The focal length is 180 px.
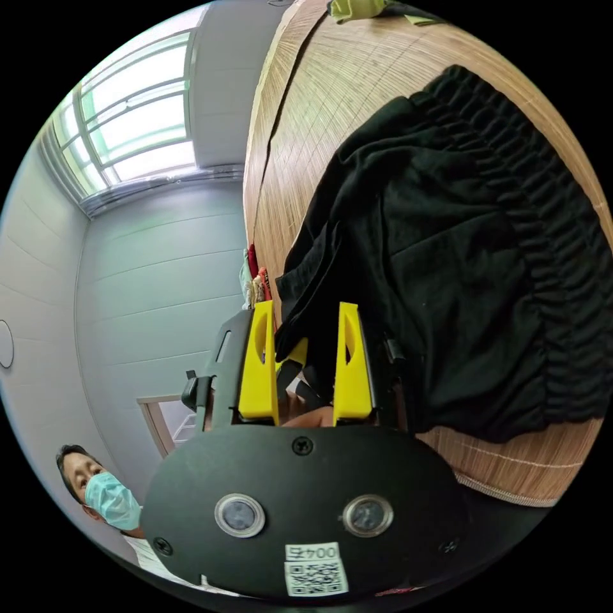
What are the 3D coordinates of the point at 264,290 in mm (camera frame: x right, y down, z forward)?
(-203, -94, 791)

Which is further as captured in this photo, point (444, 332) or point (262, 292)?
point (262, 292)

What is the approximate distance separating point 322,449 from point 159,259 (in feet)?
8.312

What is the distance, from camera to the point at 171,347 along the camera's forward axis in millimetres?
1640

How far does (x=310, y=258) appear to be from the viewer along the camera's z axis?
0.886 feet

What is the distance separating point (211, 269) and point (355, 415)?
7.318ft

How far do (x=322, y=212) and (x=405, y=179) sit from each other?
13.4 centimetres

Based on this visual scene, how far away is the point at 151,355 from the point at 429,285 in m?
2.442

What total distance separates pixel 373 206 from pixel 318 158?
0.610 ft

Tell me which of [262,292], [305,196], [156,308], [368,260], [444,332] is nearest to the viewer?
[444,332]

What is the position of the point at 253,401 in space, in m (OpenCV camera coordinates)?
(-0.021, 0.035, 0.062)

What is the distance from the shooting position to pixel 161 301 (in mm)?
1648

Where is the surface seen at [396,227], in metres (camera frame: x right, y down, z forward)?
(0.057, -0.054, 0.100)

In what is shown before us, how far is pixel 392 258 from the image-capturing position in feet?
0.355

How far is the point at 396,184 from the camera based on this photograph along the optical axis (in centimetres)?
9.0

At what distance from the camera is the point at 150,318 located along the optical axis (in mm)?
1583

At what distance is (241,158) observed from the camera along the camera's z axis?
1.680m

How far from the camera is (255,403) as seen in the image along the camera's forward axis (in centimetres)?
6.2

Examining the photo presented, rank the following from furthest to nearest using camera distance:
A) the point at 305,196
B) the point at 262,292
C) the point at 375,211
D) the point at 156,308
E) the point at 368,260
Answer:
1. the point at 156,308
2. the point at 262,292
3. the point at 305,196
4. the point at 368,260
5. the point at 375,211

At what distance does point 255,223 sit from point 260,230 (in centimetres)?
19.3

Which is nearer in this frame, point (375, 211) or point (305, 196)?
point (375, 211)

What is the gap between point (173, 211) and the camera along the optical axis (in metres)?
1.738

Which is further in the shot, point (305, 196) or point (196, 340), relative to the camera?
point (196, 340)
